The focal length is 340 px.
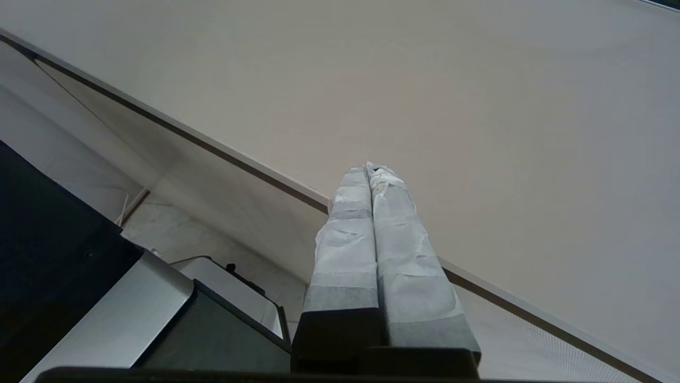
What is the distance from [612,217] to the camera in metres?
0.21

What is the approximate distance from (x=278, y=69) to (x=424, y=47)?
0.12m

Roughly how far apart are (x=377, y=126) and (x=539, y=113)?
118 millimetres

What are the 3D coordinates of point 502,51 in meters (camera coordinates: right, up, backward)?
(0.126, 0.111, -0.267)

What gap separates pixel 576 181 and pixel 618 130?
0.06 m

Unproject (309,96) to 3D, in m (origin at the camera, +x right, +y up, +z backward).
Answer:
(-0.024, 0.071, -0.252)

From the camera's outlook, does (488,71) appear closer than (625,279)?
No

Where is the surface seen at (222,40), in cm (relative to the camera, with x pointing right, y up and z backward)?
(-9.6, 12.2, -27.3)

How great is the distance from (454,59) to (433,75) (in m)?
0.02

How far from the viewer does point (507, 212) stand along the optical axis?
216 millimetres

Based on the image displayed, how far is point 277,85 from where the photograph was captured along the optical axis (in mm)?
255

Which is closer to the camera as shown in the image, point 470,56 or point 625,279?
point 625,279

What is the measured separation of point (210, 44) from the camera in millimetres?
272

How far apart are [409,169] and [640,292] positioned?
15.0cm

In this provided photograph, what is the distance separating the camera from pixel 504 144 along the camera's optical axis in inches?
9.24

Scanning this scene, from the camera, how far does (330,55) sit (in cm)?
26.5

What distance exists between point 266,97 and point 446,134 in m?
0.13

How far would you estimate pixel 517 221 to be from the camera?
0.21 m

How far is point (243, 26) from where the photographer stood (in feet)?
0.91

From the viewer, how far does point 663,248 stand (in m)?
0.20
